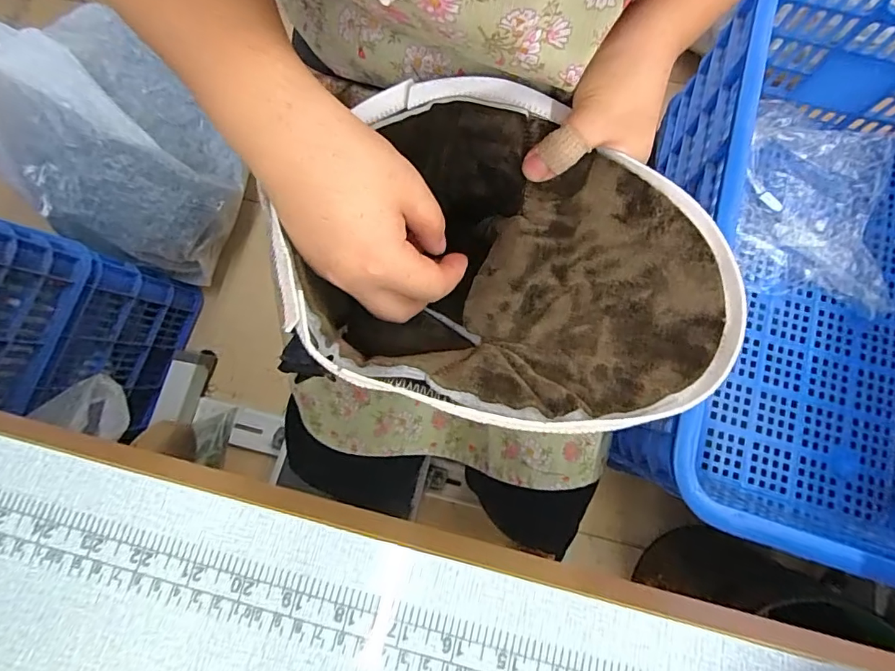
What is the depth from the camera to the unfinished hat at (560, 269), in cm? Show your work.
Edge pixels: (272, 257), (736, 257)
Actual size across the line of sight ≈ 27.0 cm
Size in the image = 736 - 272 = 464 px
Focal length ≈ 480 px
Depth = focal length × actual size / size in the image = 480 × 27.0 / 464 = 27.9 cm
